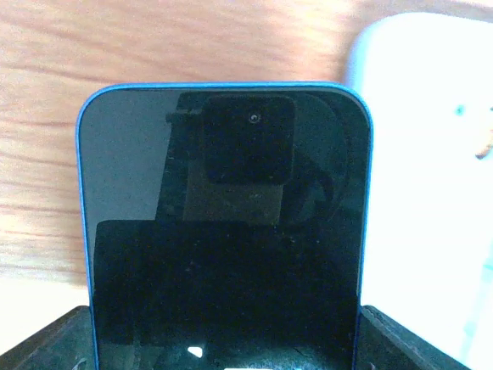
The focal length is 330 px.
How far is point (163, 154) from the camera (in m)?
0.079
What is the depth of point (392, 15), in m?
0.104
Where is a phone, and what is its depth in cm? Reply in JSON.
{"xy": [224, 190], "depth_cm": 8.0}
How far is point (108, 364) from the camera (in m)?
0.087
